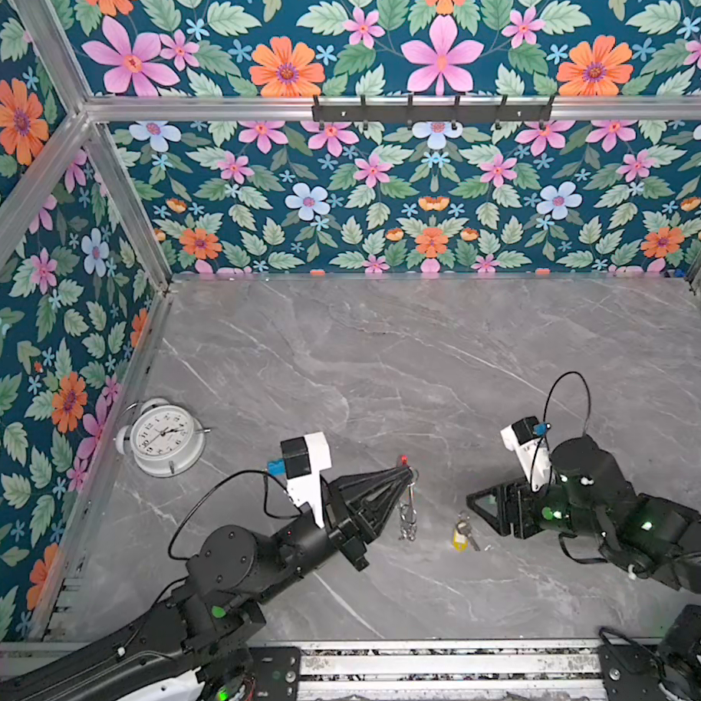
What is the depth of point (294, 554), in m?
0.583
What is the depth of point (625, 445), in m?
0.981
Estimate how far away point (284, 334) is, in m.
1.139
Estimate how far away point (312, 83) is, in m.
0.930
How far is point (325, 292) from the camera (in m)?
1.207
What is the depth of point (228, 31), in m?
0.863
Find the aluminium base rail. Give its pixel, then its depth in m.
(531, 673), 0.766 m
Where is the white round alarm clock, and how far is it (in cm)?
(163, 437), 94.5 cm
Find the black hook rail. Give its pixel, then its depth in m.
(363, 113), 0.940 m
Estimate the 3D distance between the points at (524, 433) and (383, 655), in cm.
37.3
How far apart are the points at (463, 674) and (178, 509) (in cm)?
50.2
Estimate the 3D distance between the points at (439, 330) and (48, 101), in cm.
77.5
